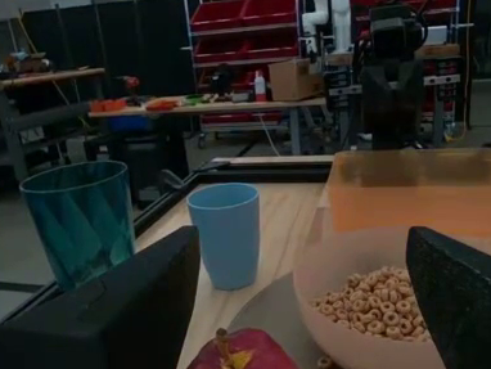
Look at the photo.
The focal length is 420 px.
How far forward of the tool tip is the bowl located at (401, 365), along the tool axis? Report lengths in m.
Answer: 0.110 m in the pointing direction.
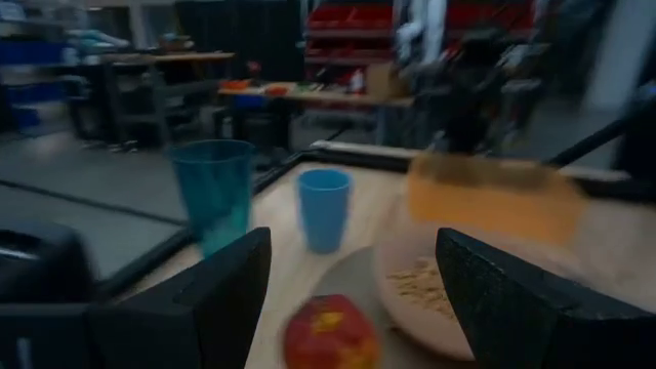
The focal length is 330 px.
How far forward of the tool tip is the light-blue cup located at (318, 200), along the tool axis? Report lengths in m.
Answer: 0.290 m in the pointing direction.
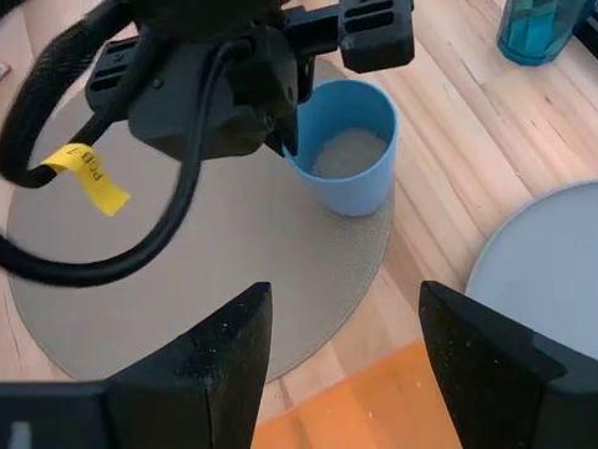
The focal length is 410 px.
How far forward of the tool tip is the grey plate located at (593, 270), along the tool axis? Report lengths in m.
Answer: 0.198 m in the pointing direction.
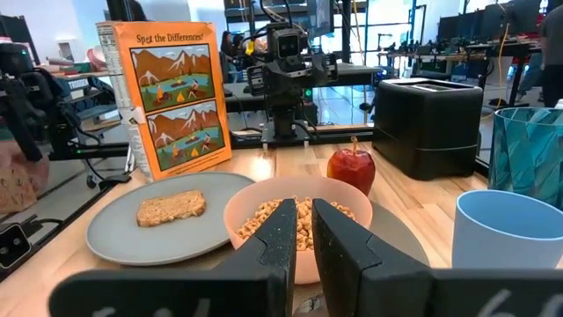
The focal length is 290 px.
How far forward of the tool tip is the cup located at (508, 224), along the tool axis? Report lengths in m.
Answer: 0.136 m in the pointing direction.
